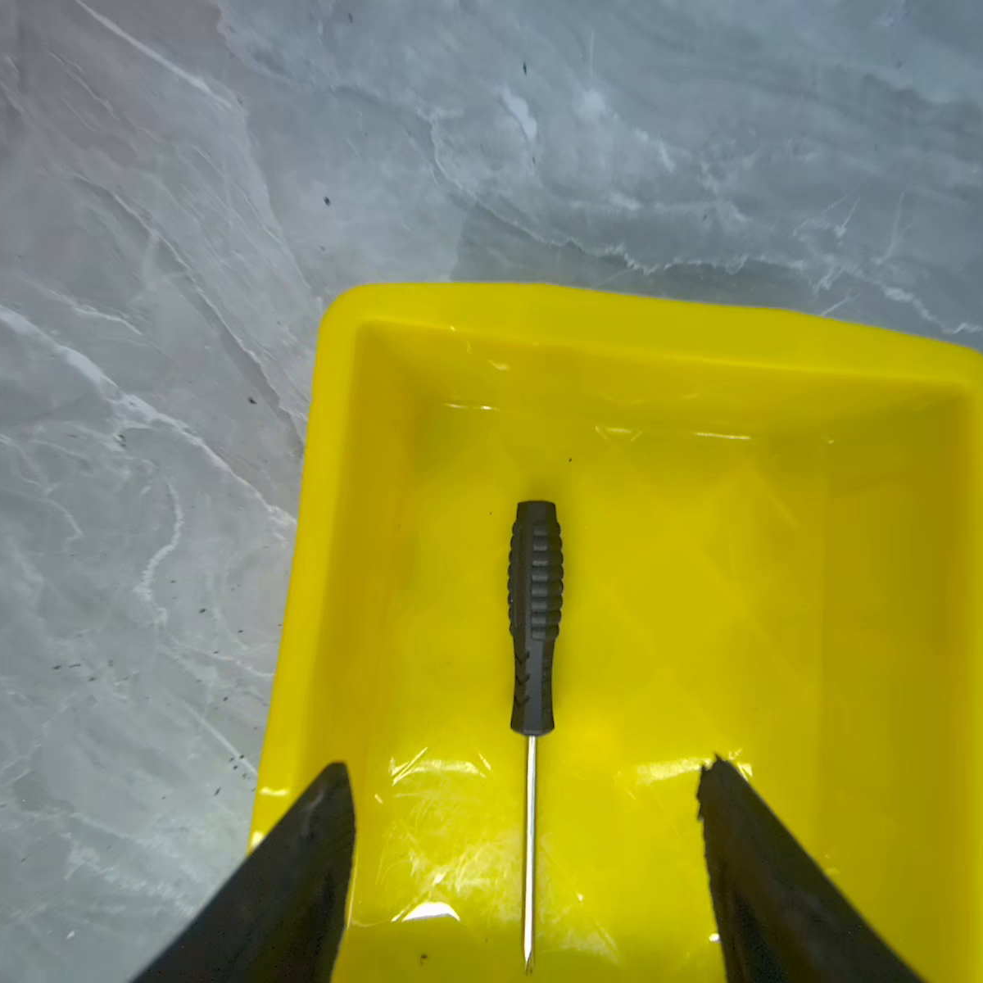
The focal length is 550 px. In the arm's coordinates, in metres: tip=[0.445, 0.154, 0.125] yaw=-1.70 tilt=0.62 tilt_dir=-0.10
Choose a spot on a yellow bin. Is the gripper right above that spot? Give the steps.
Yellow bin: at (865, 358)
Spot straight below the gripper: (539, 693)
Error right in the image ≈ 0.084 m
Error up in the image ≈ 0.089 m
Image right, in the arm's axes = (cos(yaw), sin(yaw)) = (cos(-1.70), sin(-1.70)) = (-0.129, -0.992)
Image up, in the arm's axes = (-sin(yaw), cos(yaw)) = (0.992, -0.129)
Move = error right × image right + error up × image up = 0.084 × (-0.129, -0.992) + 0.089 × (0.992, -0.129) = (0.077, -0.095) m
New position = tip + move = (0.445, 0.154) + (0.077, -0.095) = (0.522, 0.059) m
Distance to move = √(0.077² + (-0.095)²) = 0.122 m
Lined up (within 0.02 m)? 0.122 ≥ 0.02, so no
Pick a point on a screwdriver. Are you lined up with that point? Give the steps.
Screwdriver: at (533, 613)
Spot straight below the gripper: (539, 693)
Error right in the image ≈ -0.002 m
Error up in the image ≈ 0.025 m
Image right, in the arm's axes = (cos(yaw), sin(yaw)) = (cos(-1.70), sin(-1.70)) = (-0.129, -0.992)
Image up, in the arm's axes = (-sin(yaw), cos(yaw)) = (0.992, -0.129)
Move = error right × image right + error up × image up = -0.002 × (-0.129, -0.992) + 0.025 × (0.992, -0.129) = (0.025, -0.001) m
New position = tip + move = (0.445, 0.154) + (0.025, -0.001) = (0.470, 0.153) m
Distance to move = √(0.025² + (-0.001)²) = 0.025 m
Lined up (within 0.02 m)? 0.025 ≥ 0.02, so no
